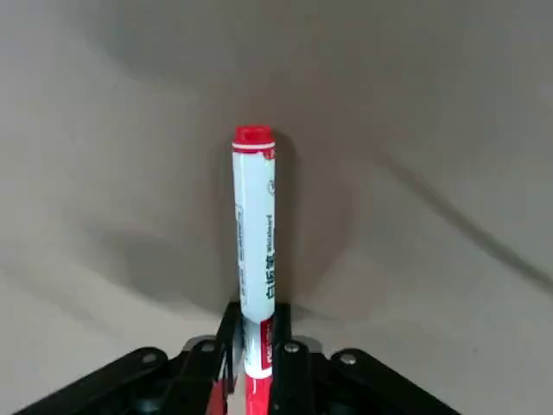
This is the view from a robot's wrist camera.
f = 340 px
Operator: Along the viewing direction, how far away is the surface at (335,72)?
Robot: Maybe 117 mm.
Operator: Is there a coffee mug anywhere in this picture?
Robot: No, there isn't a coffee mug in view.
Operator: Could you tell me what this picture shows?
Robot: A black robotic gripper is holding a red and white whiteboard marker upright above a plain, pale surface with soft shadows on it.
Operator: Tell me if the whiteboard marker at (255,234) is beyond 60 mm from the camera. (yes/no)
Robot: yes
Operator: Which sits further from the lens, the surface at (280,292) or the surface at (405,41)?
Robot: The surface at (280,292), by depth.
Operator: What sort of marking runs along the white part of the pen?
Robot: Black printed lettering, including Chinese characters
